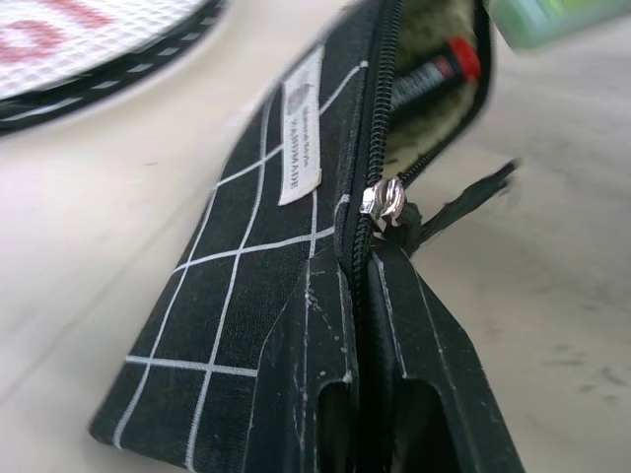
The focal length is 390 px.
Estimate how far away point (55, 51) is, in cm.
29.1
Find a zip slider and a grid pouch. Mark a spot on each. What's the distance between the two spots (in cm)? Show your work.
Zip slider: at (385, 199), depth ≈ 8.4 cm
Grid pouch: at (242, 379), depth ≈ 11.3 cm
Offset in the image plane ≈ 6.2 cm
Depth offset = 11.3 - 8.4 = 2.9 cm
Total distance = √(offset in the image plane² + depth offset²) = √(6.2² + 2.9²) = 6.8 cm
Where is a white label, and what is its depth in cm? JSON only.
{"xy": [301, 88], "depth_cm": 15.9}
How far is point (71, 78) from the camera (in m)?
0.26
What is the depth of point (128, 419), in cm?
13.4
